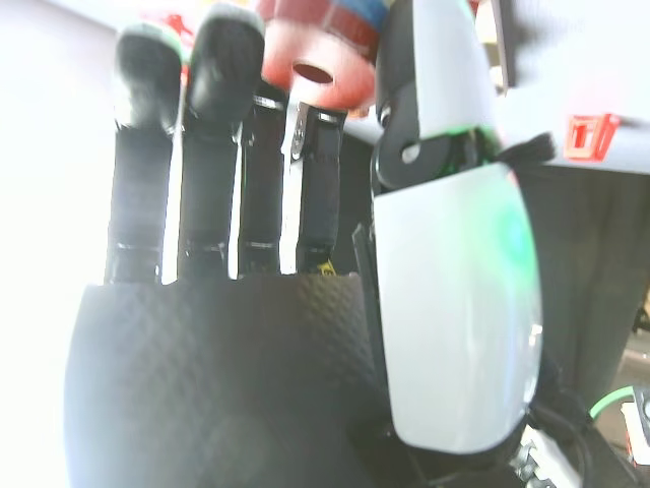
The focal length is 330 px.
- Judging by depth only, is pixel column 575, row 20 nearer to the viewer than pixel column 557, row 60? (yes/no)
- yes
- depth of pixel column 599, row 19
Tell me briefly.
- The depth at pixel column 599, row 19 is 0.152 m.
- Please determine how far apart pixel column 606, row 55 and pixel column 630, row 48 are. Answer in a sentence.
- The distance of pixel column 606, row 55 from pixel column 630, row 48 is about 0.014 m.
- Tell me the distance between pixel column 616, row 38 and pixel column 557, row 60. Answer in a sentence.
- Between pixel column 616, row 38 and pixel column 557, row 60, the distance is 0.042 m.
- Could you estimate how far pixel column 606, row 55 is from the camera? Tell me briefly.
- The depth at pixel column 606, row 55 is 0.181 m.
